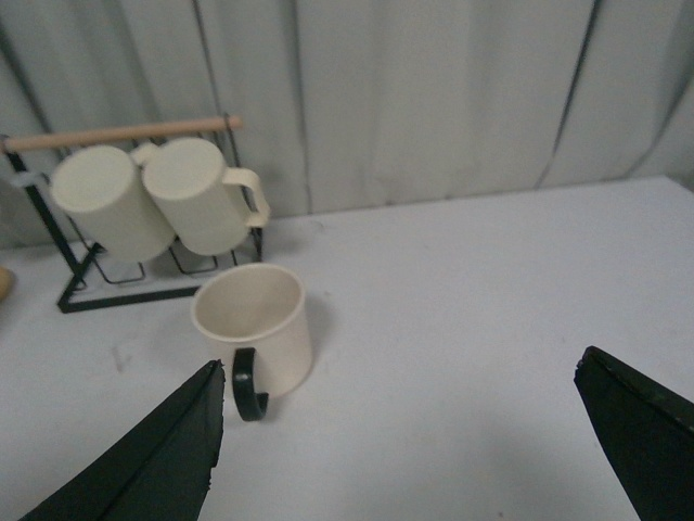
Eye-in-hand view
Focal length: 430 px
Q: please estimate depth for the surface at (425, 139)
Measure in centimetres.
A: 56.1
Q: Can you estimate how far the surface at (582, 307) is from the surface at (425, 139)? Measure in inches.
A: 10.9
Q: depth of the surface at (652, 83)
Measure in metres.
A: 0.538
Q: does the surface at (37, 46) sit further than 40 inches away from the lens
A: No
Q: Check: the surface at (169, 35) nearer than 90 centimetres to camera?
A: Yes
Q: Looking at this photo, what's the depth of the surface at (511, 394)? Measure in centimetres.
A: 37.5
